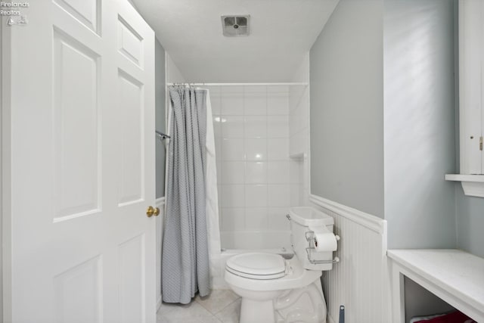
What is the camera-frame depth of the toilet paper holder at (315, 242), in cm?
148.0
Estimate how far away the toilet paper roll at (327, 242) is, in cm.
136.8
